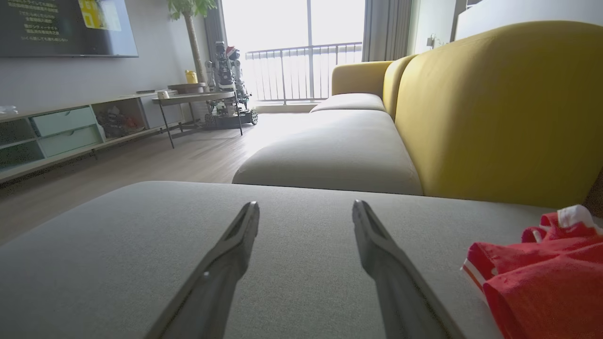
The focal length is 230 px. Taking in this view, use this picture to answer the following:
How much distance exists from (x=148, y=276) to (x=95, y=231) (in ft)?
0.624

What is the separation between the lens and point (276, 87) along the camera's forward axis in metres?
3.966

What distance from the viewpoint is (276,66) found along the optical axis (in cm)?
382.1

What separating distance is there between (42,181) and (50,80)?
845 mm

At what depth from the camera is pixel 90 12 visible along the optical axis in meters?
1.993

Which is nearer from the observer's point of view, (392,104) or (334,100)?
(392,104)

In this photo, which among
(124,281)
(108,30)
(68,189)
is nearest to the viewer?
(124,281)

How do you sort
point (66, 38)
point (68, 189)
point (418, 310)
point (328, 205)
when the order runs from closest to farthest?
point (418, 310) < point (328, 205) < point (68, 189) < point (66, 38)

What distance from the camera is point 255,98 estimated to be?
413.4 cm

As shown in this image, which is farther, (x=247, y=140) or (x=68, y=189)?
(x=247, y=140)

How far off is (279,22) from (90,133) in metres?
3.041

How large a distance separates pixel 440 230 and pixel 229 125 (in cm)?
301.4

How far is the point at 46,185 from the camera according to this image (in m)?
1.624

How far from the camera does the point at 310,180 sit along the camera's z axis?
2.183 feet

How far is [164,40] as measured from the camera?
2.845m

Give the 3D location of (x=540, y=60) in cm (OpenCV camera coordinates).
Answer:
(43.5, -23.5, 40.0)

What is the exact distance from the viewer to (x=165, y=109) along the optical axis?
2.573 metres

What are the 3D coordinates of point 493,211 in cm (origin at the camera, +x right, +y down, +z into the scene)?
(32.4, 3.8, 38.6)

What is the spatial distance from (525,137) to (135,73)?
332.4 centimetres

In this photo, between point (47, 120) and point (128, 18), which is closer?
point (47, 120)

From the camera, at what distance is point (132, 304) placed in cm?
25.0

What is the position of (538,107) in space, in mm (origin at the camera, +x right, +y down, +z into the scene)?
(452, -156, 425)

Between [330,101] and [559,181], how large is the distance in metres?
1.815
